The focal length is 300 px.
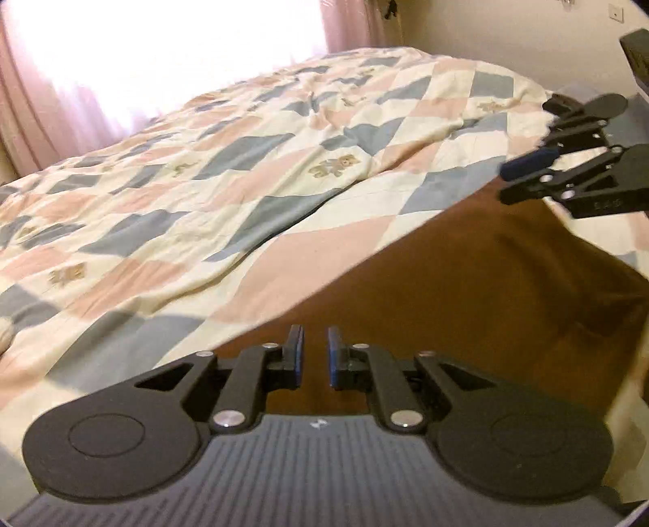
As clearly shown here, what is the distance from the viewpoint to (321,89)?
784 mm

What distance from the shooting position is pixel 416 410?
61 mm

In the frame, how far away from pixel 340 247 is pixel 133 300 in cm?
24.6

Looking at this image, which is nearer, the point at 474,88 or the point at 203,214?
the point at 203,214

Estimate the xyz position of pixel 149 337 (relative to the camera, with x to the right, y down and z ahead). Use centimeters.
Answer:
(-17.9, 8.2, 27.0)

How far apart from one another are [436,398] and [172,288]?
0.315m

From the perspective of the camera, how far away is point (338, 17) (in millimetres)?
1520

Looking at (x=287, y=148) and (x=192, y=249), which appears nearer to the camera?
(x=192, y=249)

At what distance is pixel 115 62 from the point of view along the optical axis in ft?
3.583

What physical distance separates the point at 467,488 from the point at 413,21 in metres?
2.640

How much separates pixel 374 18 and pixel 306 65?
43.30 inches

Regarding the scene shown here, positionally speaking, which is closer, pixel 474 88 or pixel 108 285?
pixel 108 285

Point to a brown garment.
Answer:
[467,292]

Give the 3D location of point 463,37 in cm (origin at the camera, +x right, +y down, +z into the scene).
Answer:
(101.0, -155.9, 152.0)

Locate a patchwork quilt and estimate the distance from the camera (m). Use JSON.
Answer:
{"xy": [211, 195], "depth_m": 0.478}

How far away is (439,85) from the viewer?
0.653m

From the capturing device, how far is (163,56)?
48.26 inches

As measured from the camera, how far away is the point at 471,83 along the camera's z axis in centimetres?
63.1

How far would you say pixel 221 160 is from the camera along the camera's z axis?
1.862 feet
